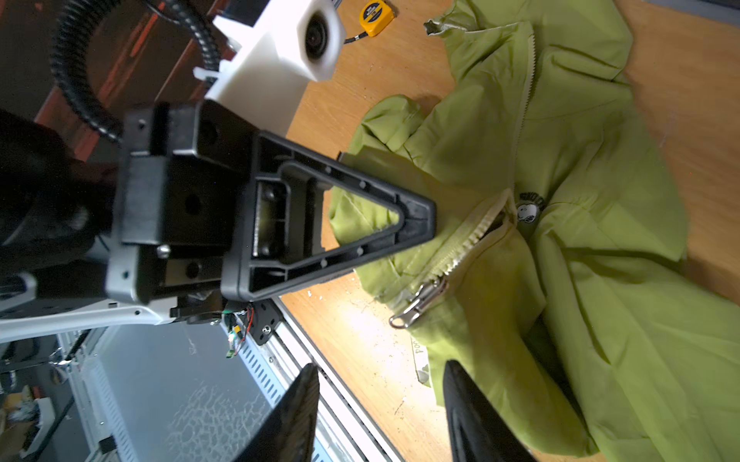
Q1. In a list sorted by increasing x-coordinate, would an object exactly at the image centre come before or after the thin lime-green fabric jacket @ (597, 349)?
(1) after
(2) before
A1. 2

Q2. If this photo were mirrored horizontally, on which side of the thin lime-green fabric jacket @ (597, 349) would the gripper appear, right or left?
(1) right
(2) left
A2. 1

Q3. Is it true that the thin lime-green fabric jacket @ (597, 349) is closer to the camera than the metal zipper slider @ (430, 291)?
(1) yes
(2) no
A3. 2

